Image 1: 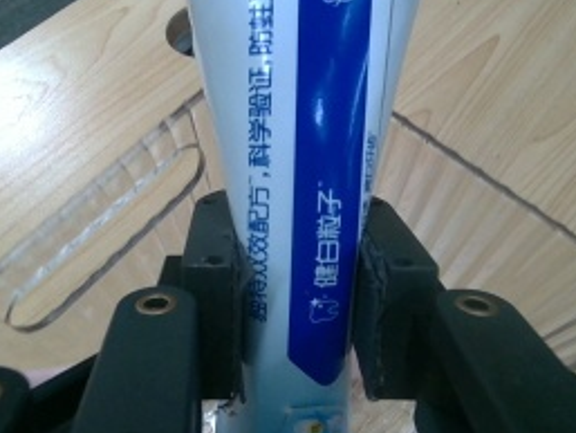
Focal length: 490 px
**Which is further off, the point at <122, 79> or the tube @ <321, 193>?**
The point at <122, 79>.

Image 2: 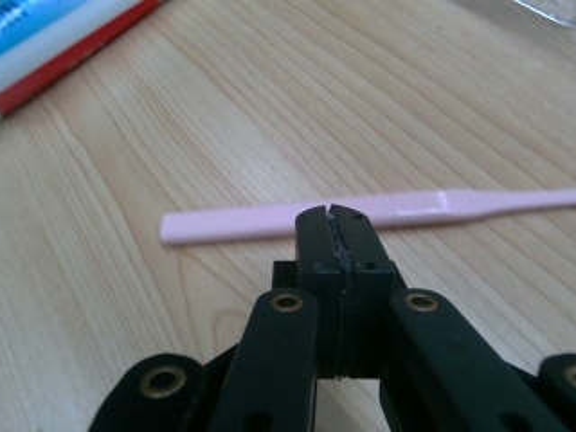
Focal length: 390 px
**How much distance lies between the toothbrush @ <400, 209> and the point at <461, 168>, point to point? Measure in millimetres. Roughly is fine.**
Around 32 millimetres.

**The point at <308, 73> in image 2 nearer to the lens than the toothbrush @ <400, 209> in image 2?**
No.

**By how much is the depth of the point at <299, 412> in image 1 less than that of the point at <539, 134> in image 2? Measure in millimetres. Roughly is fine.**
71 millimetres.

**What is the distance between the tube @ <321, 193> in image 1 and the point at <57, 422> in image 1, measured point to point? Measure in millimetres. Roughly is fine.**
Around 53 millimetres.

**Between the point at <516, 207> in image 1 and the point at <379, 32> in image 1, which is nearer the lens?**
The point at <379, 32> in image 1.

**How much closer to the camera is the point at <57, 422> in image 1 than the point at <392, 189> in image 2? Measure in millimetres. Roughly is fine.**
87 millimetres.

